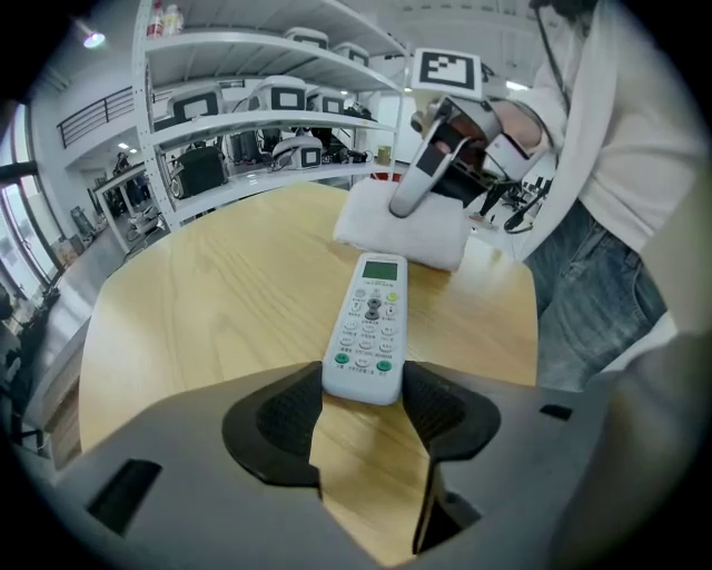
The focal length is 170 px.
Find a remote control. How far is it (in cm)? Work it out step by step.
Position in the image: (368, 326)
Edges: (336, 322), (407, 332)
Apparent span = √((407 - 336)² + (332 - 322)²) = 72 px
True span ≈ 4.6 cm
Depth = focal length × true span / apparent span = 170 × 4.6 / 72 = 10.9 cm
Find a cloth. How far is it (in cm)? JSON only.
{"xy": [399, 228], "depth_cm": 17.7}
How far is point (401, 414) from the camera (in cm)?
9.0
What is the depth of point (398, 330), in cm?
10.4
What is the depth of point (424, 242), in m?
0.17
